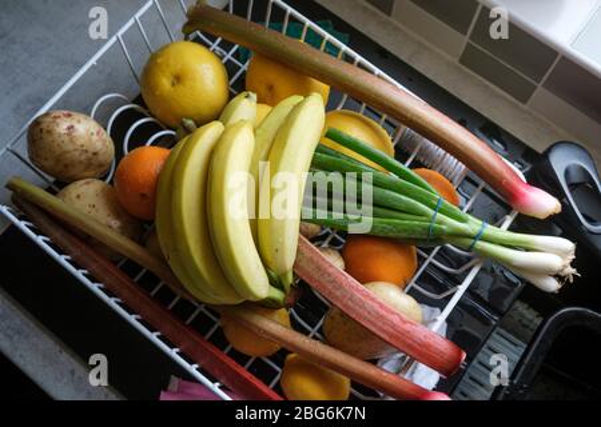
[request] Quick check: width of the bunch of bananas at (237,199)?
(a) 10.1 inches
(b) 5.5 inches
[reply] (b)
[request] Quick question, how long is the bunch of bananas at (237,199)?
(a) 14.7 inches
(b) 8.4 inches
(c) 25.8 inches
[reply] (b)
[request] Would the potato at (362,335) make it through a 2 inches-wide passage?
(a) Yes
(b) No
[reply] (b)
